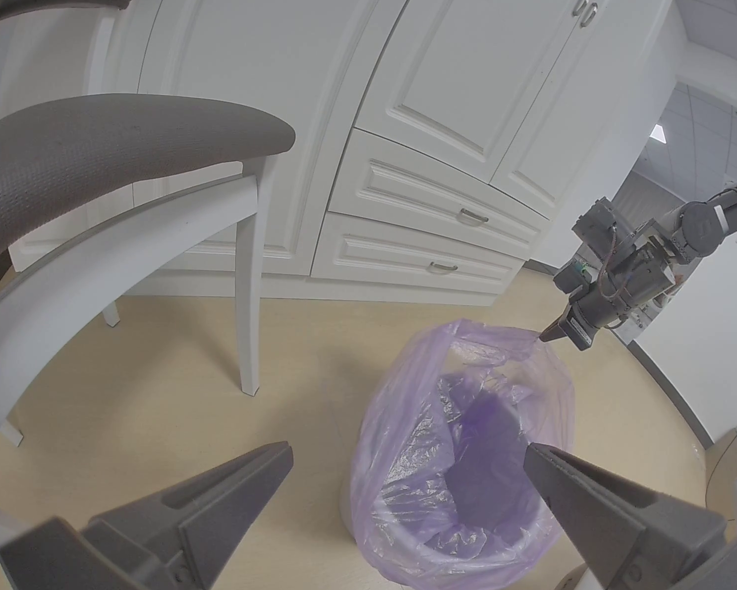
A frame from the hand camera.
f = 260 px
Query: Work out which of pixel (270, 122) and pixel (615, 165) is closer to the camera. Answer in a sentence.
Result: Between pixel (270, 122) and pixel (615, 165), the one closer to the camera is pixel (270, 122).
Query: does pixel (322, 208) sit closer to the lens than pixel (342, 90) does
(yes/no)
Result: No
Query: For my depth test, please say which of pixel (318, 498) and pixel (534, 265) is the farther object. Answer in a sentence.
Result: Comparing pixel (534, 265) and pixel (318, 498), the more distant object is pixel (534, 265).
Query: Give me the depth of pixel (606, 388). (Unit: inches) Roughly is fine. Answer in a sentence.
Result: The camera is separated from pixel (606, 388) by 34 in.
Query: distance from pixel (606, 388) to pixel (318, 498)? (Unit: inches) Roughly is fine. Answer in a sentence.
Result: As the crow flies, pixel (606, 388) to pixel (318, 498) is 53 in.
